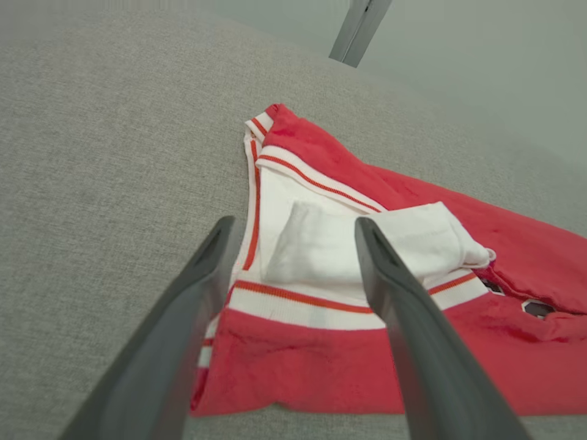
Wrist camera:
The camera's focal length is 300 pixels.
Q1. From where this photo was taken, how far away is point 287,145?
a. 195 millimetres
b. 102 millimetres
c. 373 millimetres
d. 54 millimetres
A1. a. 195 millimetres

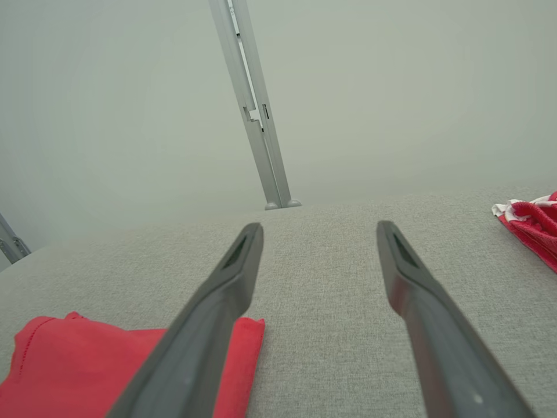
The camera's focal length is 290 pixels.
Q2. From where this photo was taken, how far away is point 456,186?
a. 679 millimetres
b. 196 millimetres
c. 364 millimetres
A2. a. 679 millimetres

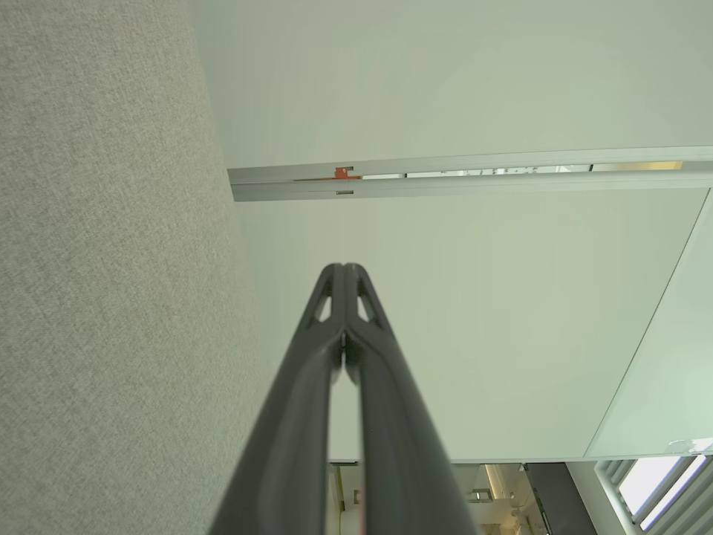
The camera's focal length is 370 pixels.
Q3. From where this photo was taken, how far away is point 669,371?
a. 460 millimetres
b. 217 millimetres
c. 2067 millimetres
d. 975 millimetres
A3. d. 975 millimetres

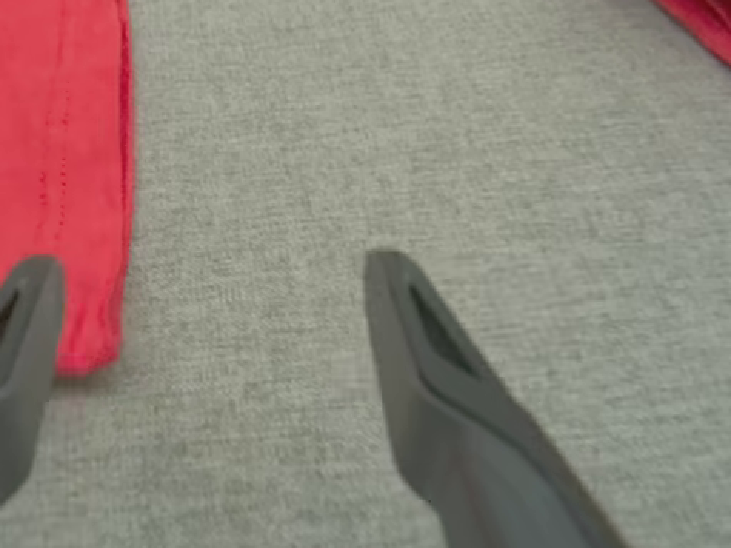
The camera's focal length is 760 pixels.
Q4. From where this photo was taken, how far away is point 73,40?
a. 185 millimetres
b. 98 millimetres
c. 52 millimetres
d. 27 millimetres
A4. a. 185 millimetres

